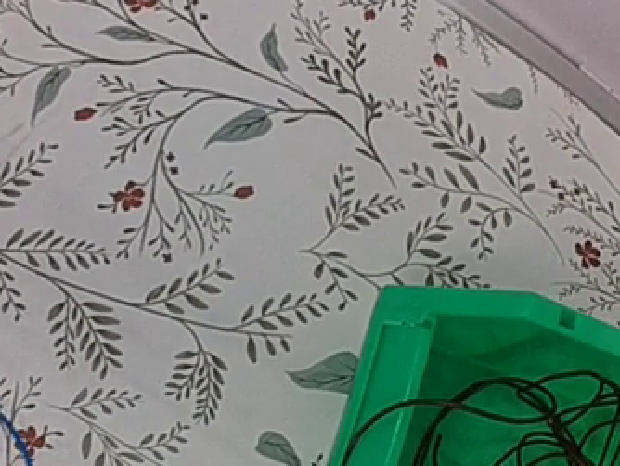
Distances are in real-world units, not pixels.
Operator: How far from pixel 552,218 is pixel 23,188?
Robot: 0.252 metres
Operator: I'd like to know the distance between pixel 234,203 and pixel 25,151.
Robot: 0.101 metres
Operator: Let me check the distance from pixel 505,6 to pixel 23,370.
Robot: 0.321 metres
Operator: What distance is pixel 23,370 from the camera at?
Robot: 0.243 metres
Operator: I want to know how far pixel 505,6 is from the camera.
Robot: 0.348 metres
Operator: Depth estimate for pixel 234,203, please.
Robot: 0.277 metres
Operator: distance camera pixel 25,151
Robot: 0.270 metres
